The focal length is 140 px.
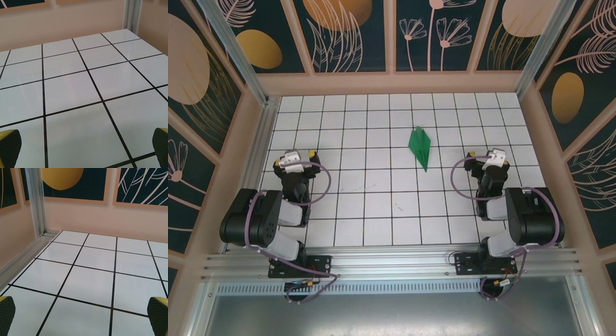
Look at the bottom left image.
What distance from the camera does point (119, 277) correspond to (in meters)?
0.307

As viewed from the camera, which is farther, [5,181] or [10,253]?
[10,253]

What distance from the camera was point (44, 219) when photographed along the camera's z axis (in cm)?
53.2

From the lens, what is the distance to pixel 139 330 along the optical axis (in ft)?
0.671

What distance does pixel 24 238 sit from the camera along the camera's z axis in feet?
1.514

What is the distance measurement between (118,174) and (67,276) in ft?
1.099

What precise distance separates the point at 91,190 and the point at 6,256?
331mm

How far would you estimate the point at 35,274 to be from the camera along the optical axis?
11.88 inches

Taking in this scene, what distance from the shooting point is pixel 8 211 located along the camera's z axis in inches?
15.08

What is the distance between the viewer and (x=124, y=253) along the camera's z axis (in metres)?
0.394

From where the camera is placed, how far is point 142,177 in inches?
15.88

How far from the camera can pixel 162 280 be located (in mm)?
303

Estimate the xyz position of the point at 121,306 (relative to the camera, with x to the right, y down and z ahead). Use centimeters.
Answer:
(6.5, 9.4, 23.9)

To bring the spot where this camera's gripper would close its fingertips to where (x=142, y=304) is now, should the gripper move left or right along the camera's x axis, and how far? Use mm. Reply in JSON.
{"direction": "right", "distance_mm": 105}

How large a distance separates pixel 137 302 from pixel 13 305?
220 millimetres

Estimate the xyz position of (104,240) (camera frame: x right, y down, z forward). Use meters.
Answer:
(0.066, -0.039, 0.460)

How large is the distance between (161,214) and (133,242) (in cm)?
11.6

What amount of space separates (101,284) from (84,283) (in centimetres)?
3.5

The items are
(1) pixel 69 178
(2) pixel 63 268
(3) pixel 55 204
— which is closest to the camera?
(2) pixel 63 268

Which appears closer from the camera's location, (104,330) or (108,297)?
(104,330)

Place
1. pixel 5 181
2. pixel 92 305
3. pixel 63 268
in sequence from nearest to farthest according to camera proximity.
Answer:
pixel 92 305 → pixel 63 268 → pixel 5 181

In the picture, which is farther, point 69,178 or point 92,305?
point 69,178

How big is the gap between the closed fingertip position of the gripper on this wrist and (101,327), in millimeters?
139

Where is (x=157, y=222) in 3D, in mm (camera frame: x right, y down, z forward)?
(237, -95, 450)

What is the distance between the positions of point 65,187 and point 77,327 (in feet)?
1.391

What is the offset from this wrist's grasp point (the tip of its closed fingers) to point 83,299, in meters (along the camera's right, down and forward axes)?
(0.001, 0.051, 0.155)

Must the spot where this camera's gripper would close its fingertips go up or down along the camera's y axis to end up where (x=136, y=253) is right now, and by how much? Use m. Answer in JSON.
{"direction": "up", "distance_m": 0.031}
